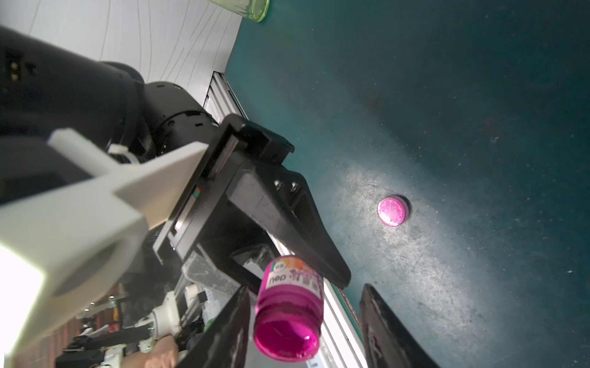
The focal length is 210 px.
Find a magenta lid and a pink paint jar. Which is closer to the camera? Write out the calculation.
Magenta lid: at (392, 207), depth ≈ 24.9 cm
Pink paint jar: at (289, 303), depth ≈ 9.1 cm
Depths: 9.1 < 24.9
Closer to the camera: pink paint jar
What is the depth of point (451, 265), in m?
0.214
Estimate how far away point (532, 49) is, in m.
0.172
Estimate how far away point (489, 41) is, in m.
0.190
